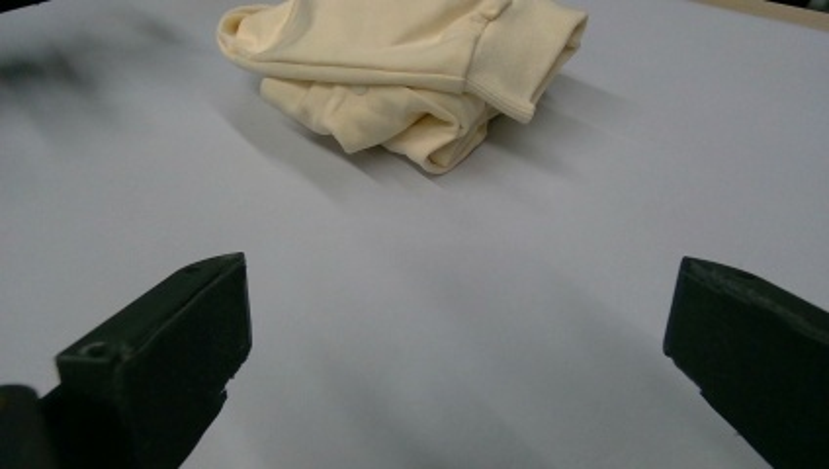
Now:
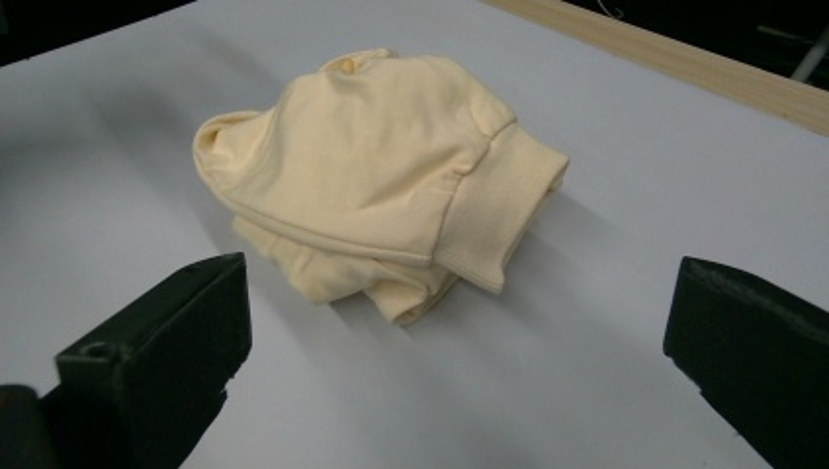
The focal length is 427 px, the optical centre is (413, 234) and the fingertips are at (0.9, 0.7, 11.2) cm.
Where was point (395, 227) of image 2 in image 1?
[428, 53]
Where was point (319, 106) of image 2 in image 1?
out of view
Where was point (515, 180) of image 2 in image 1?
[537, 30]
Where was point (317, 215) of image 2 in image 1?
[351, 50]
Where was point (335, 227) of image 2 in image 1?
[369, 58]
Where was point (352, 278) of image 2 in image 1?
[385, 114]
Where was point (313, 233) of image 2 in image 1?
[347, 67]
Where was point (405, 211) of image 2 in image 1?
[436, 44]
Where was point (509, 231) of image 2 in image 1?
[535, 72]
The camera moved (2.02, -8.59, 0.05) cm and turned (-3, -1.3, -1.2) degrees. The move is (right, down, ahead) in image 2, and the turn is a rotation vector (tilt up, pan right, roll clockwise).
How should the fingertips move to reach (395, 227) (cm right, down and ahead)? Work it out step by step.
Same point in image 1: (428, 53)
Lens distortion: small
Without the rotation = (428, 53) rotated by (3, 1.3, 1.2) degrees = (442, 26)
Shift in y = 26 − 227 = -201 px
Pixels from centre = 26 − 234 = -208 px
Depth = (focal length × move down − pixels from centre × move ahead) ÷ shift = (427 × (-8.59) − (-208) × 0.05) ÷ (-201) = (-3667.93 − (-10.4)) ÷ (-201) = -3657.53 ÷ (-201) = 18.2 cm
Right of the camera = (x − centre x) × depth ÷ focal length = (395 − 413) × 18.2 ÷ 427 = -0.8 cm
Down from the camera = (y − centre y) × depth ÷ focal length = (227 − 234) × 18.2 ÷ 427 = -0.3 cm
From the fingertips = (right, down, depth) − fingertips = (-0.8, -0.3, 18.2) − (0.9, 0.7, 11.2) = (-1.7, -1.0, 7.0) cm
Would closing now pinch that exact spot? no
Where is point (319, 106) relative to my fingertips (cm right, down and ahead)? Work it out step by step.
Same point in image 1: out of view, so can't triangulate
Depth by eye ≈ 21.2 cm
Right of the camera = (x − centre x) × depth ÷ focal length = (319 − 413) × 21.2 ÷ 427 = -4.7 cm
Down from the camera = (y − centre y) × depth ÷ focal length = (106 − 234) × 21.2 ÷ 427 = -6.4 cm
From the fingertips = (right, down, depth) − fingertips = (-4.7, -6.4, 21.2) − (0.9, 0.7, 11.2) = (-5.6, -7.1, 10.0) cm
Would closing now pinch that exact spot? no
